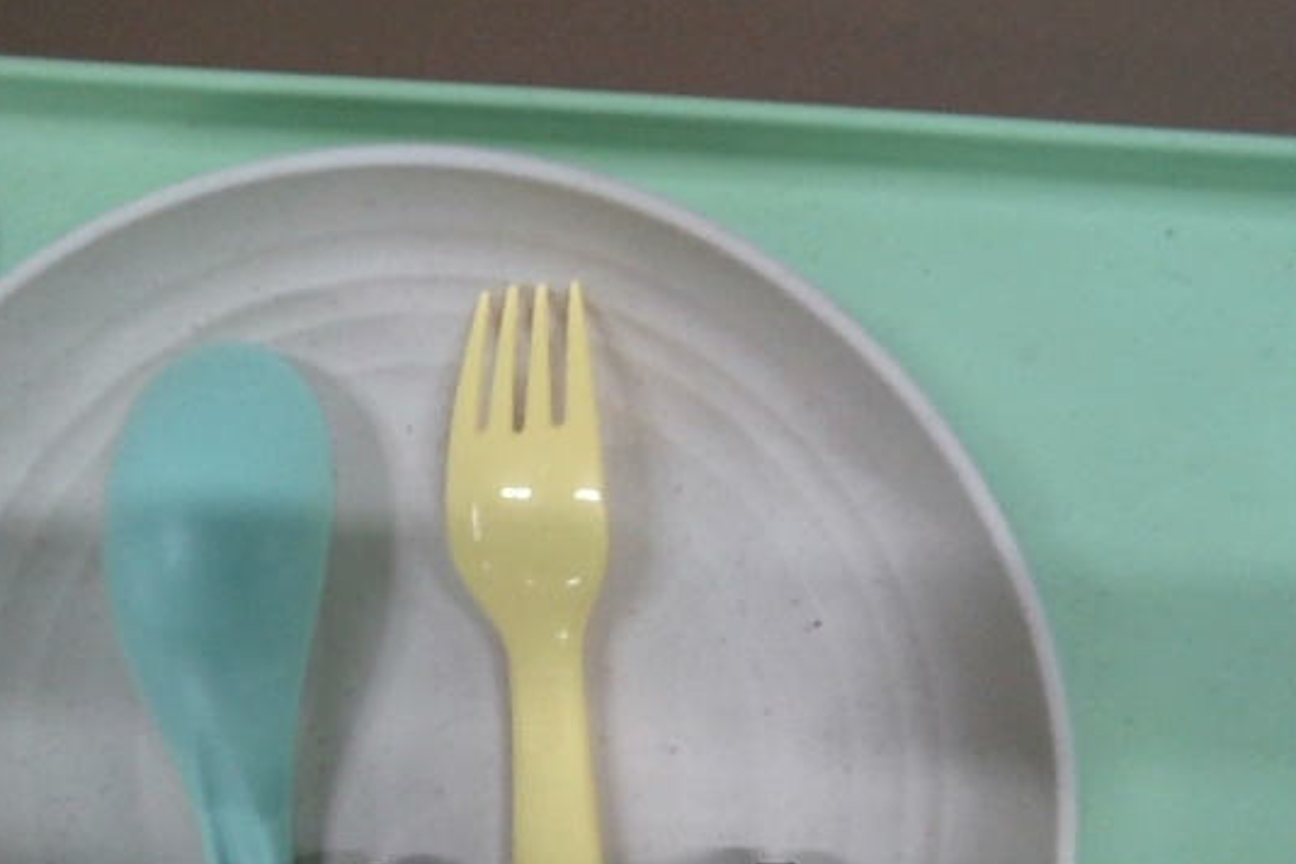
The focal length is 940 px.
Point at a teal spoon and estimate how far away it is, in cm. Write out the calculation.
Position in the image: (224, 588)
Opposite edges: (124, 652), (305, 661)
Span in the image = sqrt((305 - 124)**2 + (661 - 652)**2) = 181 px
Actual span ~ 2.8 cm
Distance from the camera = focal length * actual span / span in the image = 940 * 2.8 / 181 = 14.5 cm
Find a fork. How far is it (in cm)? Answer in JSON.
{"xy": [537, 709], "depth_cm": 15.5}
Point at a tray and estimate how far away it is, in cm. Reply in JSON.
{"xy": [1212, 464], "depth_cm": 16.1}
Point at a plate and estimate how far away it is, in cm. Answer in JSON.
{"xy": [823, 637], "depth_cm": 16.1}
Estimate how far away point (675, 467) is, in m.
0.161
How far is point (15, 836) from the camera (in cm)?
15.8
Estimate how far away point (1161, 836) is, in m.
0.165
